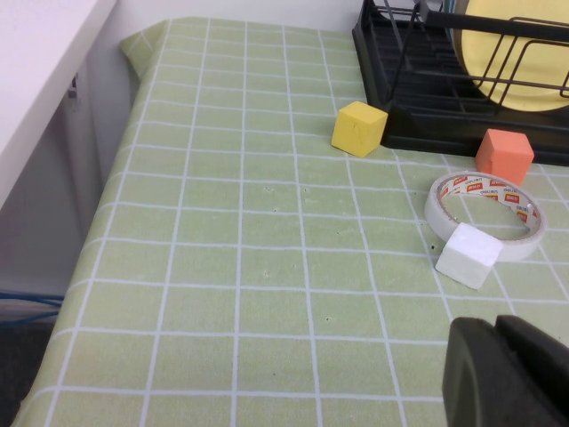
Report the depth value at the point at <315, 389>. approx. 32.4 cm
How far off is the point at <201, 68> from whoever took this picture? approx. 63.5 cm
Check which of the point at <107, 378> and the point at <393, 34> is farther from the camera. the point at <393, 34>
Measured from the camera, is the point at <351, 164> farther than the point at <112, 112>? no
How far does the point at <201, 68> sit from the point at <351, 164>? approx. 23.7 cm
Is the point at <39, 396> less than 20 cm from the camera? no
